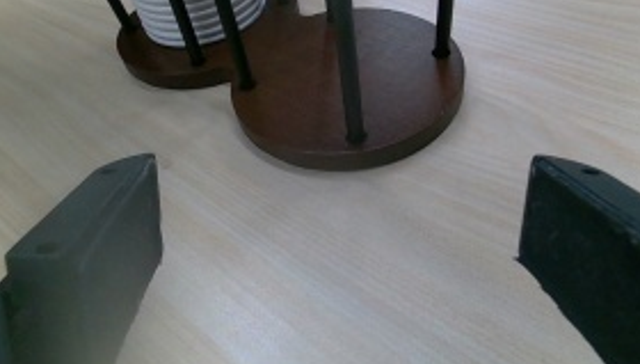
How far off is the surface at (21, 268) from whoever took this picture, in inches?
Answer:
2.4
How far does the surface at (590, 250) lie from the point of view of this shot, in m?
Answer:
0.083
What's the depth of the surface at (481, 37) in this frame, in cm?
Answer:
24.7
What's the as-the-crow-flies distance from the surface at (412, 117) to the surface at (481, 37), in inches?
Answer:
3.1
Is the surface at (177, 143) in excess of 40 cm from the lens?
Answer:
No
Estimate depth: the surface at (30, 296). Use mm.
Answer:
62
